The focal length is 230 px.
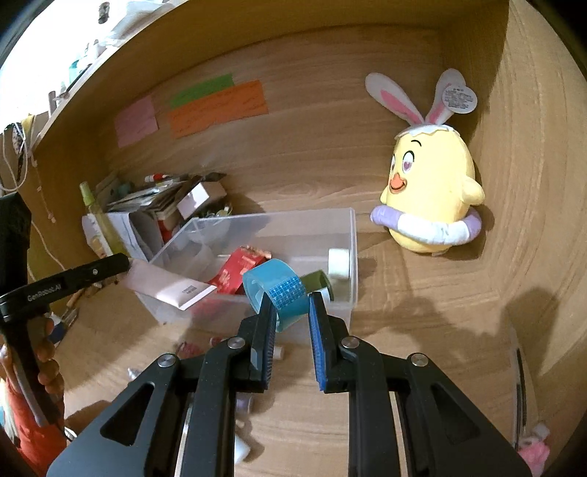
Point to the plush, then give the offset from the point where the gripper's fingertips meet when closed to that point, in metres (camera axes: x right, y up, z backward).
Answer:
(431, 194), offset (0.161, 0.093, -0.090)

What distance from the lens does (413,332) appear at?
198 millimetres

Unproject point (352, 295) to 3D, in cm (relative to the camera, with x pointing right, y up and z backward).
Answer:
(4.9, -4.1, -16.9)

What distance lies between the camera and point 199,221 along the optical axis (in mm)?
348

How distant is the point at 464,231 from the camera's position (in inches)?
7.80

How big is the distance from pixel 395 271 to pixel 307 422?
0.702ft

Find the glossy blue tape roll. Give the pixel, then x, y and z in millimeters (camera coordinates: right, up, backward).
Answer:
[277, 290], at (-6, -22, -108)

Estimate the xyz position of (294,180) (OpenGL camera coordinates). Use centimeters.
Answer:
(0.9, 11.5, -40.3)

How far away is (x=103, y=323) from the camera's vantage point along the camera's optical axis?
0.28 meters

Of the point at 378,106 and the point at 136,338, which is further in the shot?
the point at 378,106

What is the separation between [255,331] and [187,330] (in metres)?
0.23

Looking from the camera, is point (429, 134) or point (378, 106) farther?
point (378, 106)

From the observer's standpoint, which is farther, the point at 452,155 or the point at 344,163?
the point at 344,163

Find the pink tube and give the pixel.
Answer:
(172,288)

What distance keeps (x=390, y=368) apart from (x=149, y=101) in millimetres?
550

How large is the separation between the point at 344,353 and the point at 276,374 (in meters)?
0.16

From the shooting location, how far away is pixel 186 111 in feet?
1.15

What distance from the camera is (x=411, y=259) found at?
28.9cm

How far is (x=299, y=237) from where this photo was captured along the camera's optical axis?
1.070 feet

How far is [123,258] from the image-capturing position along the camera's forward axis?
0.17m
